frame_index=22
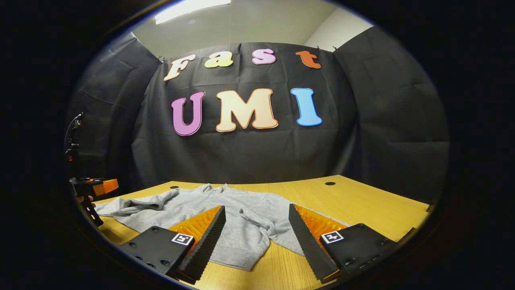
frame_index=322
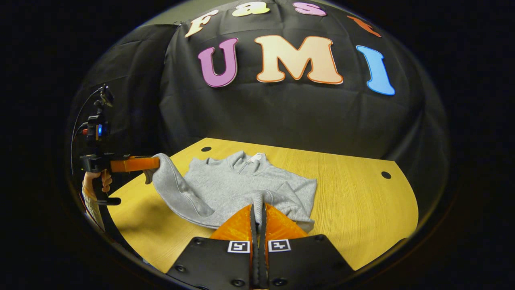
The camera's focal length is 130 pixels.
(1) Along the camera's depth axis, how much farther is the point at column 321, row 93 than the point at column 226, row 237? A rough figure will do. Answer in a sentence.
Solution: The depth of the point at column 321, row 93 minus the depth of the point at column 226, row 237 comes out to 0.37 m.
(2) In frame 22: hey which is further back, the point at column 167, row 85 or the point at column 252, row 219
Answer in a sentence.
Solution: Ranking the point at column 167, row 85 and the point at column 252, row 219 by depth, the farther comes out as the point at column 167, row 85.
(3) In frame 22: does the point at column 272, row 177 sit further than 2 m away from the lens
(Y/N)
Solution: N.
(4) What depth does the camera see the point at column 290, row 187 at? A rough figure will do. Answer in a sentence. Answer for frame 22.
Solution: Measured from the camera, the point at column 290, row 187 is 0.57 m away.
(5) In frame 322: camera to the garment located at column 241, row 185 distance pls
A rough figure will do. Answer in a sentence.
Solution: The distance between the lens and the garment located at column 241, row 185 is 0.37 m.
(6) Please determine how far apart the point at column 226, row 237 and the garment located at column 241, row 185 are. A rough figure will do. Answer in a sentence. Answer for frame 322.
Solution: The point at column 226, row 237 and the garment located at column 241, row 185 sit about 0.30 m from each other.
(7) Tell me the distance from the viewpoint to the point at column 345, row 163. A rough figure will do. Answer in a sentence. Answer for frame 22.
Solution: Looking through the camera, the point at column 345, row 163 is about 0.70 m away.
